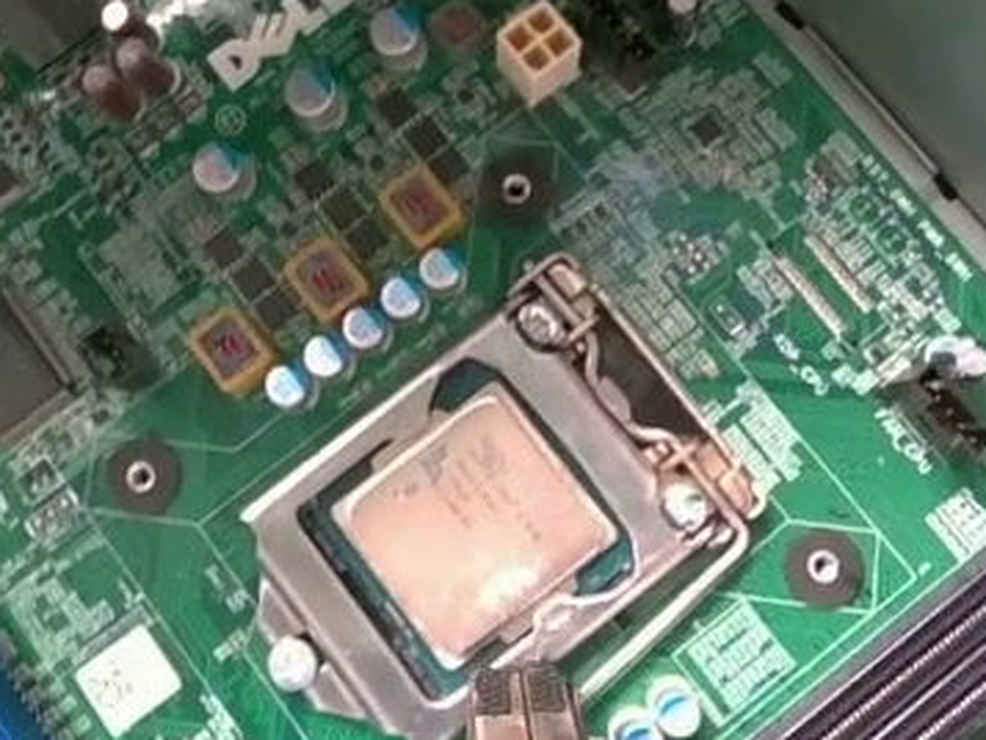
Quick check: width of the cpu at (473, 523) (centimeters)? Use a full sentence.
The real width of the cpu at (473, 523) is roughly 3.3 centimeters.
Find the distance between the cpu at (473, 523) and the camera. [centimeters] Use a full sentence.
From the lens, the cpu at (473, 523) is about 16.4 centimeters away.
